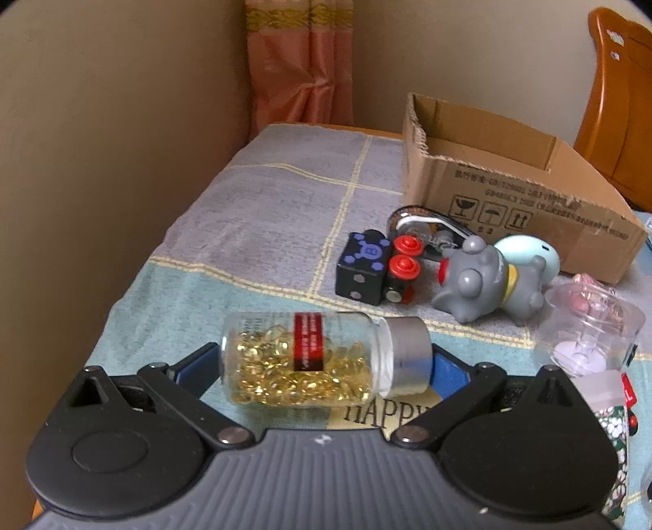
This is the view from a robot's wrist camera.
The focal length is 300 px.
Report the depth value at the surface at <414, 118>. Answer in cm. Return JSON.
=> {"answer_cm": 25.3}
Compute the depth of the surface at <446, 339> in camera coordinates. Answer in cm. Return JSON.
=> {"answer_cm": 17.2}
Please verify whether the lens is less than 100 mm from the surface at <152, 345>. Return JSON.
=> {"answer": false}
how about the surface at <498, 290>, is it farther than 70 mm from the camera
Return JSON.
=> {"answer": true}
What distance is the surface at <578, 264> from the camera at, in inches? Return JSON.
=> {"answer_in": 7.9}
